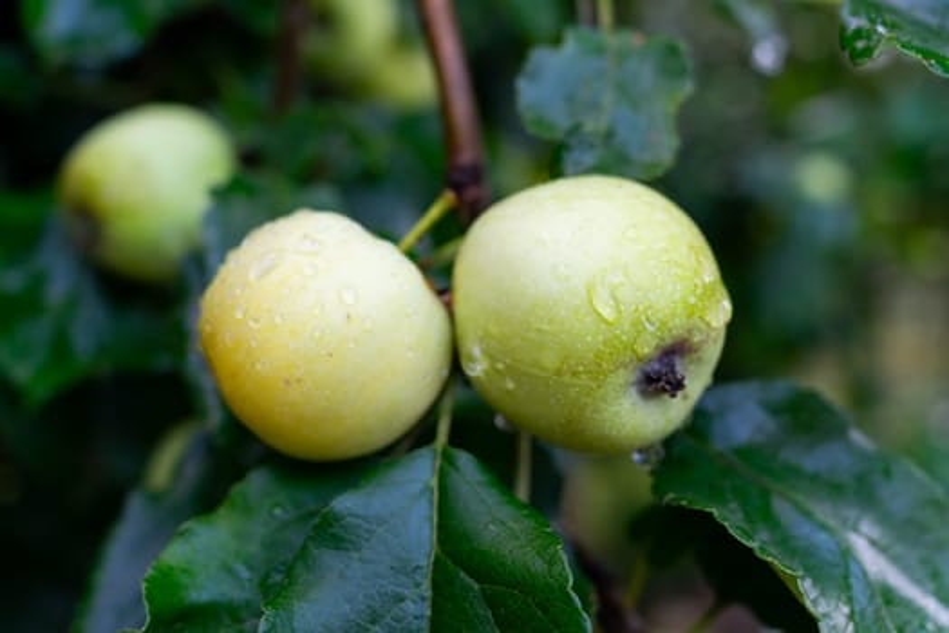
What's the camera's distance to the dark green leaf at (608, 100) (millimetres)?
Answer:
343
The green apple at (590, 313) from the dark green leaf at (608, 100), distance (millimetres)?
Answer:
69
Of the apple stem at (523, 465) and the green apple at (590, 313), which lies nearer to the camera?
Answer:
green apple
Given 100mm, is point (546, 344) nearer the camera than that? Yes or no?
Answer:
No.
